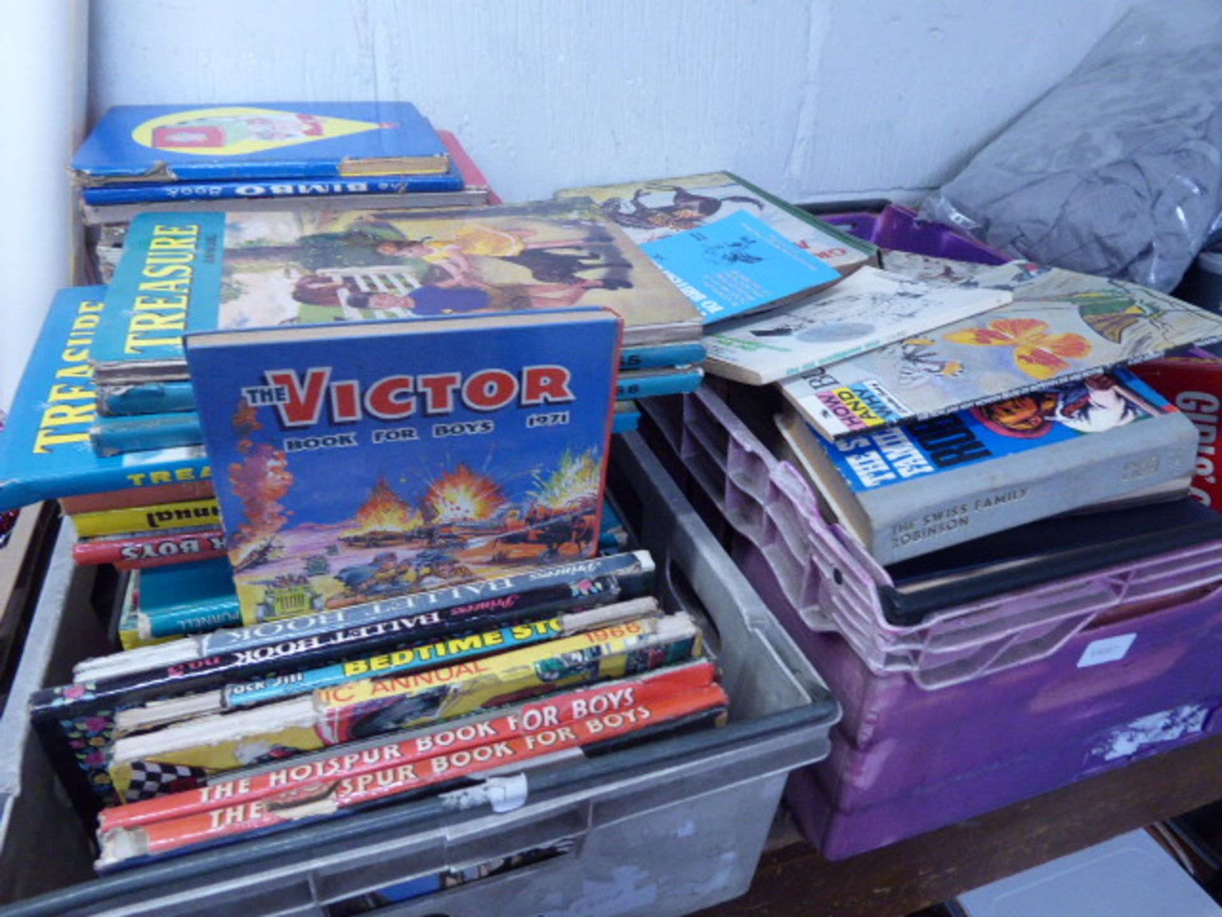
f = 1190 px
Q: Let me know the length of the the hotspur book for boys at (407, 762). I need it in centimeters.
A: ~26.5 cm
